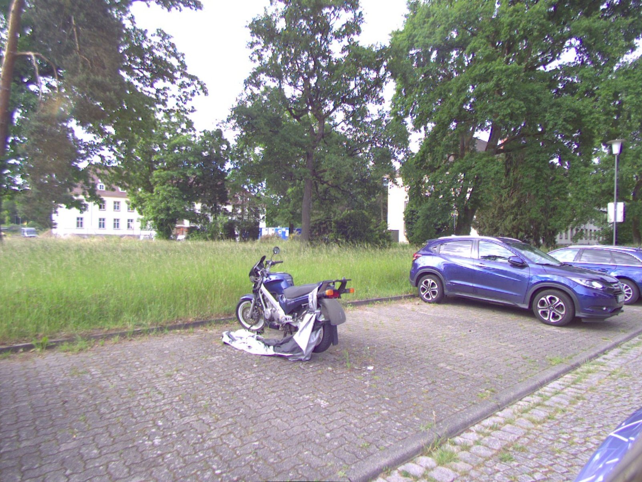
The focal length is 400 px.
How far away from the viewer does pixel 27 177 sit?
16626mm

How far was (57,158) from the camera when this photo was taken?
17.7 meters

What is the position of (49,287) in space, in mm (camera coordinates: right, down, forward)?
(-3985, 658, 5684)

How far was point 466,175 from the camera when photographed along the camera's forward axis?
26974 mm

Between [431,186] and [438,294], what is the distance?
28917 millimetres

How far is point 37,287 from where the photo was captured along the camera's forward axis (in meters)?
5.76

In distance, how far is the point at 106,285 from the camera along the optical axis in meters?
6.55

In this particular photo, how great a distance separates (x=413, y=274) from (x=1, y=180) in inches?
929

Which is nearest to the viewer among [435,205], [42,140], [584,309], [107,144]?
[584,309]

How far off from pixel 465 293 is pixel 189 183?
4914cm

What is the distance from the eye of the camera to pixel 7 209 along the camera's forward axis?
19.4 meters

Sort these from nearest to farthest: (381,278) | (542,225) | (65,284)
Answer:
(65,284) → (381,278) → (542,225)

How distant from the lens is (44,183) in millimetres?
16991

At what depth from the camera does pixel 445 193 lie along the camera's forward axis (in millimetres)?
27462

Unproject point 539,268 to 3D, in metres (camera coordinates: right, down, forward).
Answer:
(4.23, 0.50, 7.94)

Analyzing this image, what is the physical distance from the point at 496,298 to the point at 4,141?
89.8ft

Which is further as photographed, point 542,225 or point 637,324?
point 542,225

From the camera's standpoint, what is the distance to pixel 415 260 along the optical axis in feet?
32.7

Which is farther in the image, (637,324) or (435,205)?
(435,205)

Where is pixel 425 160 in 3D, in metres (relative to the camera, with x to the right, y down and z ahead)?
(8.70, -6.48, 33.77)

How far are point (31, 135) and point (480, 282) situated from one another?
17.8 meters

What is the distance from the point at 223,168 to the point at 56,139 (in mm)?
36018

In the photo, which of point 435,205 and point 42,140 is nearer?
point 42,140
